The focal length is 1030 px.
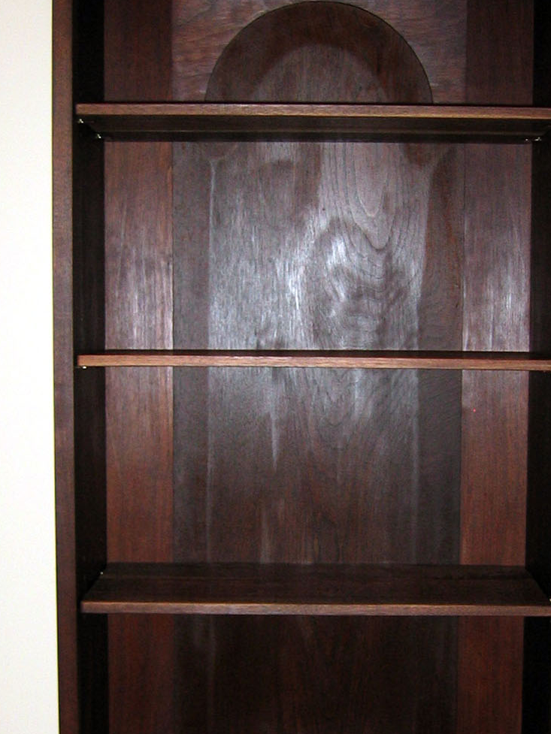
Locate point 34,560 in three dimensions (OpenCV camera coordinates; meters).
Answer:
(-0.37, 0.30, 1.58)

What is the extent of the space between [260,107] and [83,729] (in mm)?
820

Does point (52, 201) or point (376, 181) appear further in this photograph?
point (376, 181)

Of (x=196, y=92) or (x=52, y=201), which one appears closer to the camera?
(x=52, y=201)

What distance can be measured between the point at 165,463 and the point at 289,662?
0.35 meters

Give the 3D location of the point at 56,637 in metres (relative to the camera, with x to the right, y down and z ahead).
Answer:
(-0.32, 0.39, 1.48)

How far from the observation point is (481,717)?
1511 millimetres

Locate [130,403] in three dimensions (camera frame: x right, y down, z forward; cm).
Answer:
(-21, 5, 154)

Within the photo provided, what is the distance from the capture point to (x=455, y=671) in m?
1.52

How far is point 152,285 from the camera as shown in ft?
5.04

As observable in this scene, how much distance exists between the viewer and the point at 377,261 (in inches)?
60.6

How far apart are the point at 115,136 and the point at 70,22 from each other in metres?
0.22

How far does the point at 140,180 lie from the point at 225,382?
315mm

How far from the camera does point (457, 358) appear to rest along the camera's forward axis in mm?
1302

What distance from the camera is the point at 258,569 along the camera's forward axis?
4.92ft

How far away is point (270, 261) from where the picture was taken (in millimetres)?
1544

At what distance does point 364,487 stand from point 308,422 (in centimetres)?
13

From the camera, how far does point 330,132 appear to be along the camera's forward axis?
1.50 meters

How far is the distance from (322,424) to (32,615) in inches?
21.3

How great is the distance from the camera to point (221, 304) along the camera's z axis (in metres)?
1.54
